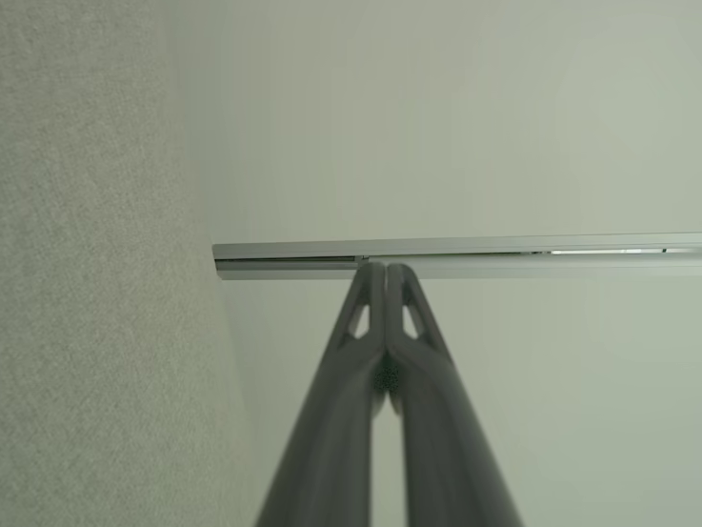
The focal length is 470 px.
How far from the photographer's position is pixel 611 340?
72.7cm

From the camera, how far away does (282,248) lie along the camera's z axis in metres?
0.76

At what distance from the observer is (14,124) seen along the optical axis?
8.05 inches

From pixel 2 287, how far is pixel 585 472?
3.084 feet

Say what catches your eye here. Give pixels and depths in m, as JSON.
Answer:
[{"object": "horizontal rail", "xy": [646, 262], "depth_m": 0.661}]

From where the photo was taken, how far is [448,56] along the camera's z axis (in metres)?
0.61

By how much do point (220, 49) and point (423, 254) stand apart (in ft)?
1.36

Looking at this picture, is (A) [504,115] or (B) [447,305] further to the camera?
(B) [447,305]

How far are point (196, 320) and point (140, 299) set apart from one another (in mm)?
91

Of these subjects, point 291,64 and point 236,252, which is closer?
point 291,64

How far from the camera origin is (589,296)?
2.306 feet

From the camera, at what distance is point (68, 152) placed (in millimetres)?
239

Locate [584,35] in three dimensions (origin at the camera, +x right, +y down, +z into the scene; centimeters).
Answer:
(29.6, -29.0, 55.3)

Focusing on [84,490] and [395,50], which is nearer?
[84,490]

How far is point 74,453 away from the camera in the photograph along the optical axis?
9.31 inches

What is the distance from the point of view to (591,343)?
73.4 centimetres

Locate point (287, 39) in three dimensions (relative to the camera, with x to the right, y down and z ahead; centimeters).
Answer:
(-8.3, -29.5, 61.1)

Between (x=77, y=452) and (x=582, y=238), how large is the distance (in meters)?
0.65
